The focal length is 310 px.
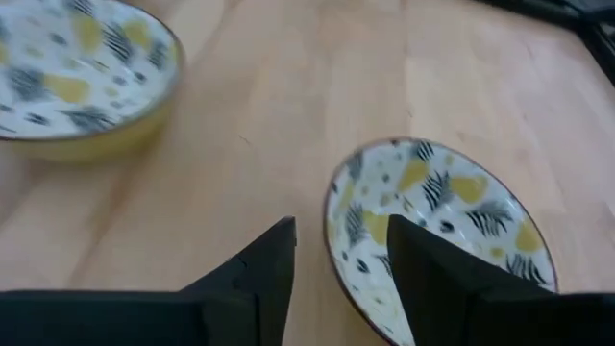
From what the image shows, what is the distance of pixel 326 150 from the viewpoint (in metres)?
0.24

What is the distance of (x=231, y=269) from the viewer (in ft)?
0.22

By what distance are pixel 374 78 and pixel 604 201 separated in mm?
234

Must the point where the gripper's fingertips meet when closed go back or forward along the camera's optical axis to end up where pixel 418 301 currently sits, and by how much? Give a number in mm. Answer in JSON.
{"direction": "back", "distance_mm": 28}

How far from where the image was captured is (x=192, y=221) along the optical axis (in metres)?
0.18

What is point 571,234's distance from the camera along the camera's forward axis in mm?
243

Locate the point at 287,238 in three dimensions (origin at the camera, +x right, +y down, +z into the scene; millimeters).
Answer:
(-6, 18, 86)

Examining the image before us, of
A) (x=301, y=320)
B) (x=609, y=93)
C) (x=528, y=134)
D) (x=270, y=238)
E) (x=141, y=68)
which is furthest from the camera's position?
(x=609, y=93)

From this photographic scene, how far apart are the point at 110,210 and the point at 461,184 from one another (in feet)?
0.68

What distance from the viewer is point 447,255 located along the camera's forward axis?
0.07m

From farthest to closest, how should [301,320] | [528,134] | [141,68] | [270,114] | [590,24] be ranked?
[590,24], [528,134], [270,114], [141,68], [301,320]

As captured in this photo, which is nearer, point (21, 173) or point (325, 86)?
point (21, 173)

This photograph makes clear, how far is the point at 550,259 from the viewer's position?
158 millimetres

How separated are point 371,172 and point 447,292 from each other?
0.12 meters

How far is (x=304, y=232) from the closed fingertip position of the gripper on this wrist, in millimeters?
89

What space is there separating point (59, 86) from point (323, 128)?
181 mm

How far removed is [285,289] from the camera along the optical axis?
3.36 inches

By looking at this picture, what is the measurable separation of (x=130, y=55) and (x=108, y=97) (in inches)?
1.27

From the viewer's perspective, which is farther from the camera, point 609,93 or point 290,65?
point 609,93

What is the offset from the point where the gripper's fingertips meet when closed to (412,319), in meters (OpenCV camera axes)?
(0.018, 0.021, -0.024)

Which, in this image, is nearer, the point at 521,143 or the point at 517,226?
the point at 517,226

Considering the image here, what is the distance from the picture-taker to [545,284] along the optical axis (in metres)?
0.15

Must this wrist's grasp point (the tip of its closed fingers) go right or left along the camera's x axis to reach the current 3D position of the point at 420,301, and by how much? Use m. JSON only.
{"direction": "right", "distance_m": 0.019}

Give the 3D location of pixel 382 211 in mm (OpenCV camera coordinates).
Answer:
(48, 24, 202)

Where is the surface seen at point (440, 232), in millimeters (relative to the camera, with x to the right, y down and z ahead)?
(85, 37, 199)

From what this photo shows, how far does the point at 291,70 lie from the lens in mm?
280
